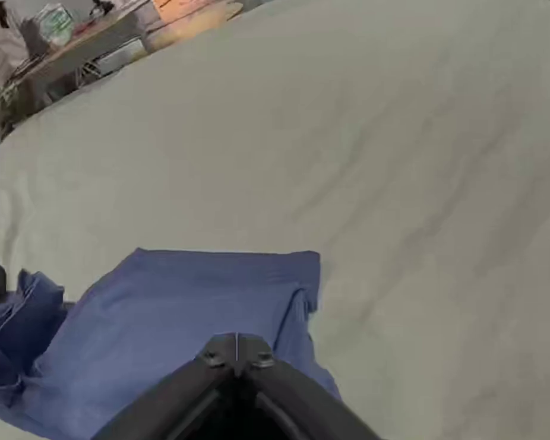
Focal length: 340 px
Input: I want to know how far pixel 497,84 is from the camera.
a. 275 mm
b. 152 mm
c. 497 mm
d. 898 mm
Output: a
Input: Would you say pixel 63,123 is behind pixel 435,202, depth-wise, from the camera's view?
a. Yes
b. No
Output: a
Input: depth of pixel 386,348
a. 348 mm
b. 179 mm
c. 680 mm
Output: b
Input: distance camera pixel 50,0
a. 2034 mm
b. 3966 mm
Output: b
